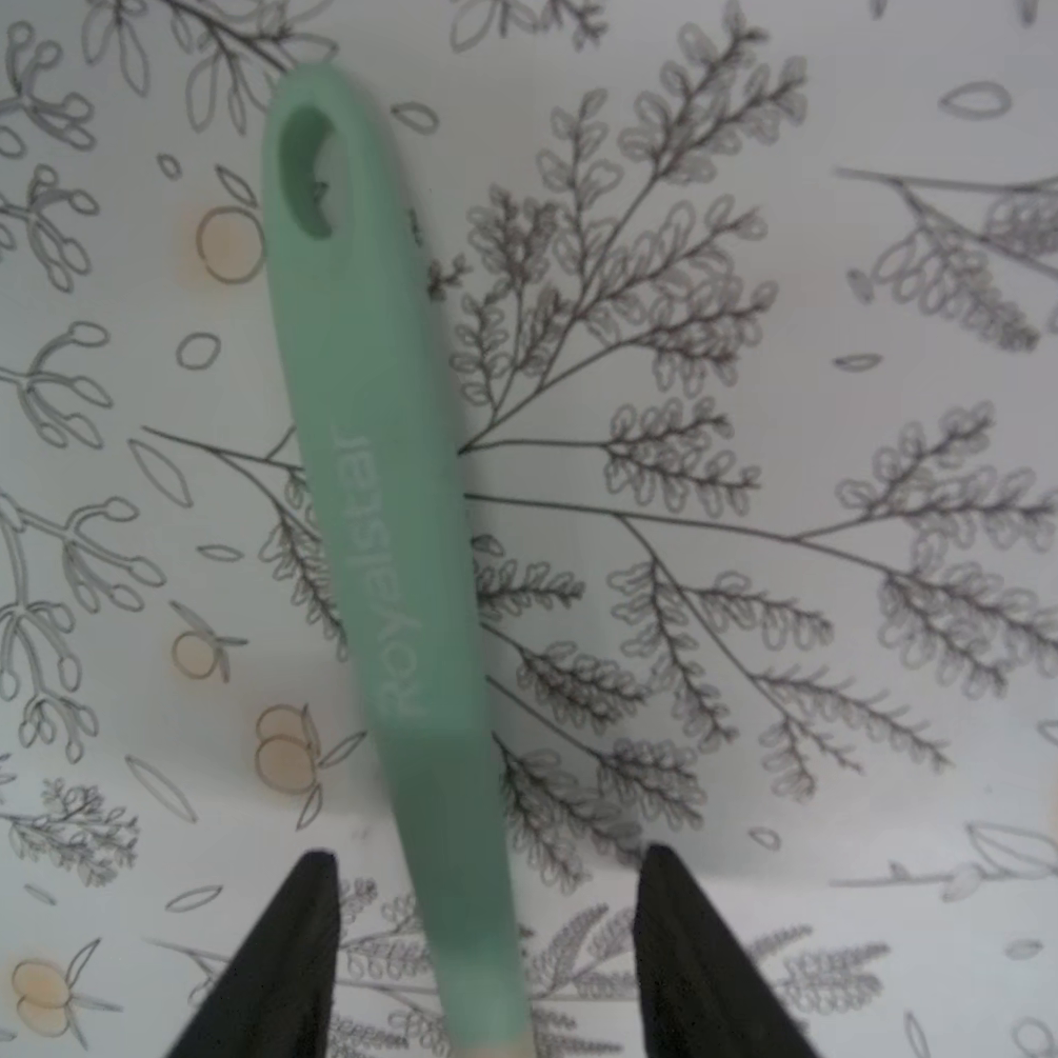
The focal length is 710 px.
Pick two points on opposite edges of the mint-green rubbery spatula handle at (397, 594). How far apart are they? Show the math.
Real span ≈ 1.9 cm
Edges: (336, 608), (475, 578)
Apparent span = √((475 − 336)² + (608 − 578)²) = 142 px
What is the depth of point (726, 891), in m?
0.10
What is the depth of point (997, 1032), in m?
0.10
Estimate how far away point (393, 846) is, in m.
0.11
